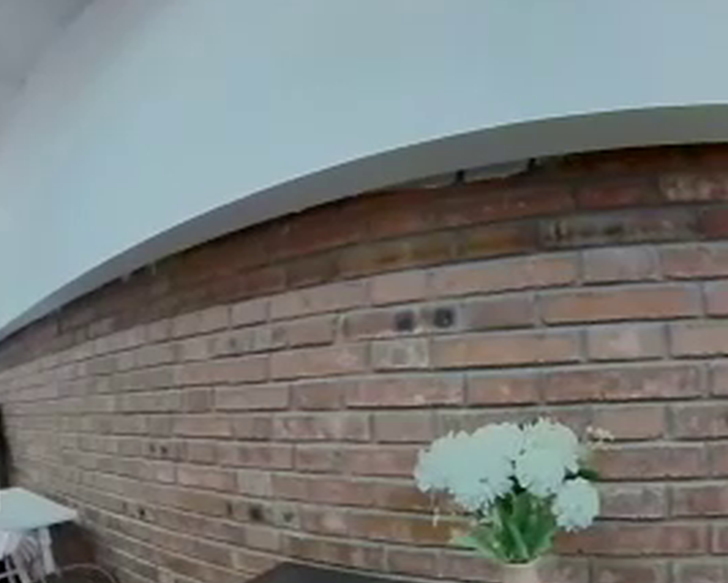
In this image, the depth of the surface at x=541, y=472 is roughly 295 mm.
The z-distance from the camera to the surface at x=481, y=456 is 337 mm.
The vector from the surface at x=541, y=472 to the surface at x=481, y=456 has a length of 59 mm.
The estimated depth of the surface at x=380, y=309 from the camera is 729 mm.
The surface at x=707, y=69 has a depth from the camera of 382 mm.
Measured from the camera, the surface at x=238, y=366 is 910 mm away.
